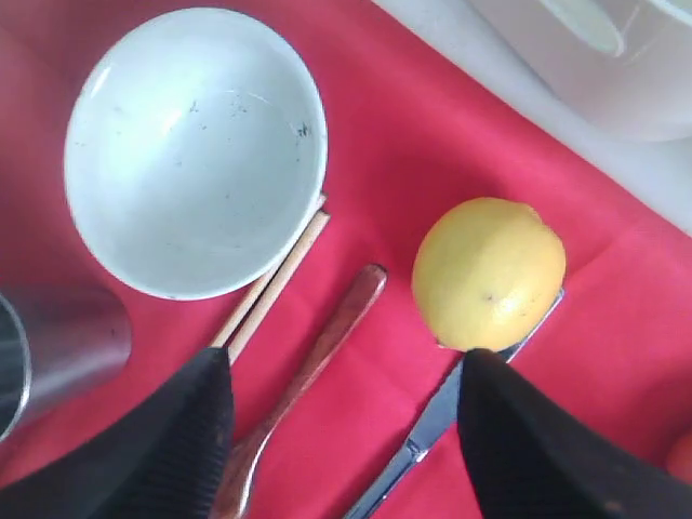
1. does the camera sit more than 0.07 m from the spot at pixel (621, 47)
yep
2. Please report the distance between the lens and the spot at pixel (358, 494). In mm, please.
The depth is 265 mm.
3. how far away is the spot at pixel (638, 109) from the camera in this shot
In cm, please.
The spot at pixel (638, 109) sits about 18.9 cm away.
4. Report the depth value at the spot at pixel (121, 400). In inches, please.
It's roughly 12.0 in from the lens.
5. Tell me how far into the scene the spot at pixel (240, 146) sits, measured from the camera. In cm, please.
Roughly 28.3 cm.
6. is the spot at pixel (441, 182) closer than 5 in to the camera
nope
